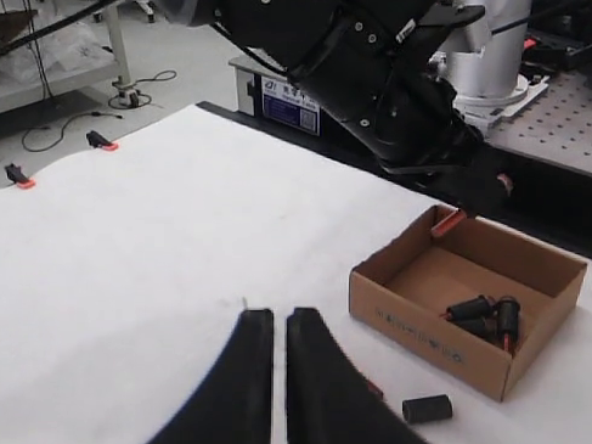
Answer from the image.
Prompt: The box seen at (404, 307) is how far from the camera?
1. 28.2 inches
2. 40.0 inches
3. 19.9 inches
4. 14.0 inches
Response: 3

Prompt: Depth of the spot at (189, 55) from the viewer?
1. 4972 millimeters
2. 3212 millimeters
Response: 2

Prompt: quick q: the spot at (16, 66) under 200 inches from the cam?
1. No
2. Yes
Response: 2

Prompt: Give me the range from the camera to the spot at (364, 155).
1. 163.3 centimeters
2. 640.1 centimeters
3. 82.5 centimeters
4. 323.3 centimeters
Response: 3

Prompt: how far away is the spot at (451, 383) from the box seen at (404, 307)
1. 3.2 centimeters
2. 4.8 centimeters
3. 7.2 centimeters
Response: 3

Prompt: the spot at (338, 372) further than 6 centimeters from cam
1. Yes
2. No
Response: 1

